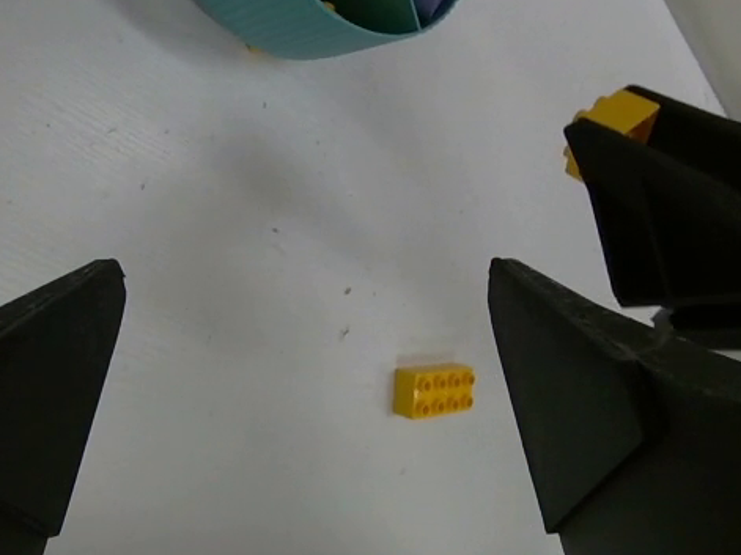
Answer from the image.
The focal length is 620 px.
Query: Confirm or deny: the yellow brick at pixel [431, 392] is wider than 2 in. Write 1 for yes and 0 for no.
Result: 0
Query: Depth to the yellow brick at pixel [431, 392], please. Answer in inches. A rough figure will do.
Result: 17
